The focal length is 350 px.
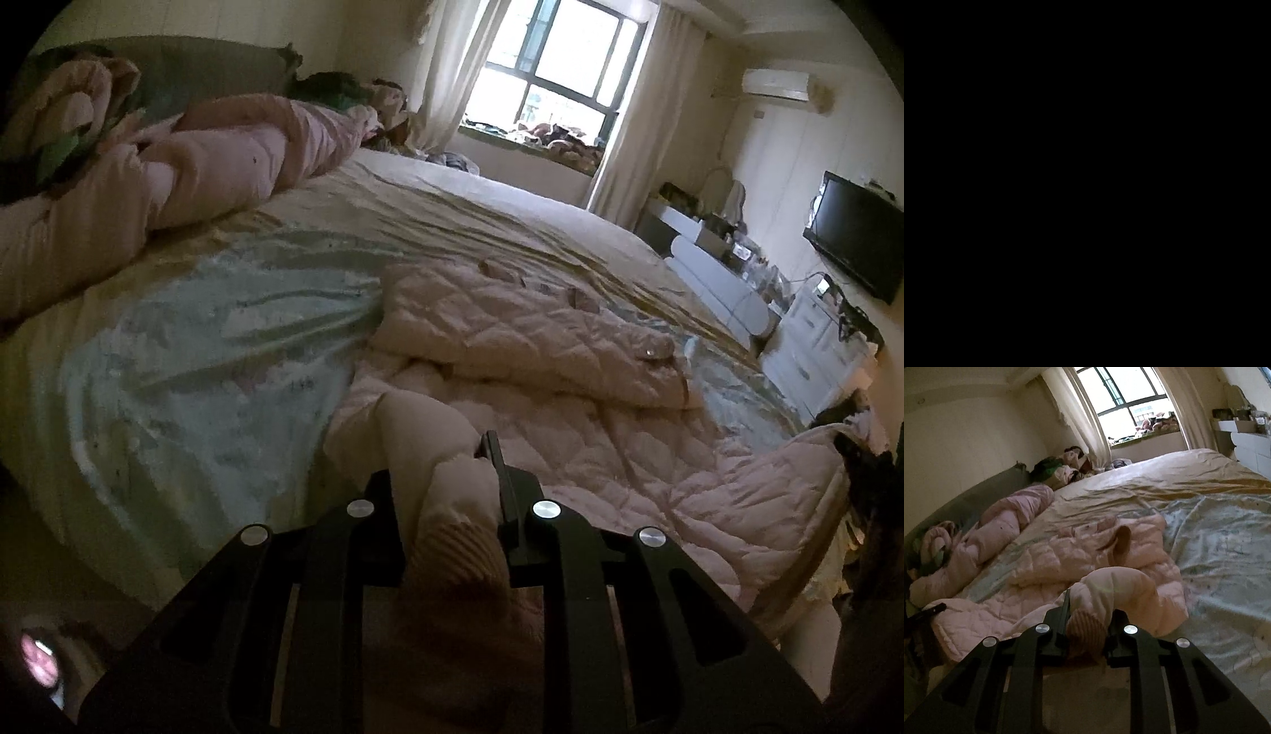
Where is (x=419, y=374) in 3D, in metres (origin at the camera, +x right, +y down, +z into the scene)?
(-0.031, 0.015, 0.351)

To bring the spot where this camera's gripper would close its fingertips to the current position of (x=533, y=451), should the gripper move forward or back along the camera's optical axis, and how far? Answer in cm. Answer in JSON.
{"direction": "forward", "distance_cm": 17.5}

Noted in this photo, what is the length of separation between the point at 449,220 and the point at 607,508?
797 mm

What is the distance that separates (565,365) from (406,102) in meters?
2.577

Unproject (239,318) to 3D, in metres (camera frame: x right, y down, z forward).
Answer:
(-0.274, -0.054, 0.393)

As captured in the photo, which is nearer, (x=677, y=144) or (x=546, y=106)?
(x=677, y=144)

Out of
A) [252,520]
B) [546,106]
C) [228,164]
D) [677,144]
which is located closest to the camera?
[252,520]

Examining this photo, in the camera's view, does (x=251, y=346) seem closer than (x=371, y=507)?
No

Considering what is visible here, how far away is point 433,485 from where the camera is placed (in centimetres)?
7.6

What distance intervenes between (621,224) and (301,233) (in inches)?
109.22

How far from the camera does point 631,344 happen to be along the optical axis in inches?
18.41

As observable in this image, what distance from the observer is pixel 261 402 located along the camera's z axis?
11.76 inches

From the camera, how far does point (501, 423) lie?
1.071 ft

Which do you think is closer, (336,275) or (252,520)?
(252,520)

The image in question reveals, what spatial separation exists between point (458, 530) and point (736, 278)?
2168mm

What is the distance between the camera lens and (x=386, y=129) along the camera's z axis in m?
1.813

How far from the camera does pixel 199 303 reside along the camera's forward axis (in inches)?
15.37

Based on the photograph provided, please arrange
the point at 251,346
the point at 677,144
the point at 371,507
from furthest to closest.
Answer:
1. the point at 677,144
2. the point at 251,346
3. the point at 371,507

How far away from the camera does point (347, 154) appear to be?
1035 millimetres

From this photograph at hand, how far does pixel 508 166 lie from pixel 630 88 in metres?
1.311

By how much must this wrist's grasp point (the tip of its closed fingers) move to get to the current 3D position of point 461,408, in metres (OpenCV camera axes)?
(0.010, 0.011, 0.194)

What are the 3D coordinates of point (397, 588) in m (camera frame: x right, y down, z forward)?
(-0.011, 0.048, 0.061)

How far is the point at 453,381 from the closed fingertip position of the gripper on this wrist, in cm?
23.0

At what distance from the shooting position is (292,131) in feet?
2.317

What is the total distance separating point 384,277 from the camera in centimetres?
46.5

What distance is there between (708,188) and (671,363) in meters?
2.971

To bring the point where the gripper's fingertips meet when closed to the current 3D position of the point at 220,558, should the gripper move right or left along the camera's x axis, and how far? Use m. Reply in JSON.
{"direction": "left", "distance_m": 0.047}
